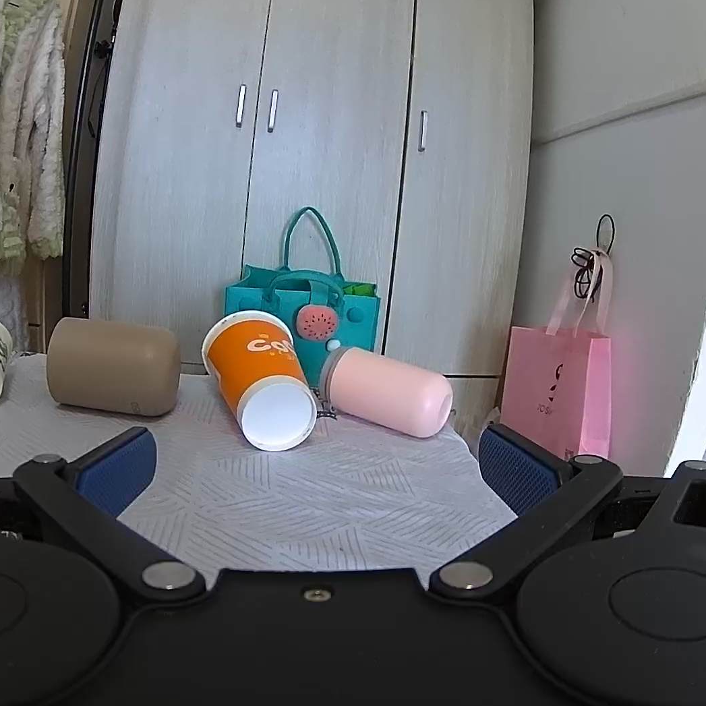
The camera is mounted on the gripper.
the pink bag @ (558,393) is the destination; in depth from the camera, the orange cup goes farther
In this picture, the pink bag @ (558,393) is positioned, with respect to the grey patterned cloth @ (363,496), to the right.
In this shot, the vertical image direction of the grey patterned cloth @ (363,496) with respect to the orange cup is down.
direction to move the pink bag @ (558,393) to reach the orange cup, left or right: left
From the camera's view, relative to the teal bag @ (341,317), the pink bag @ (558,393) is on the right.
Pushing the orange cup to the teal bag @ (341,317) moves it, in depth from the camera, farther
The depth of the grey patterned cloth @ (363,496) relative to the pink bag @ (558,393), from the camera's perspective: closer.
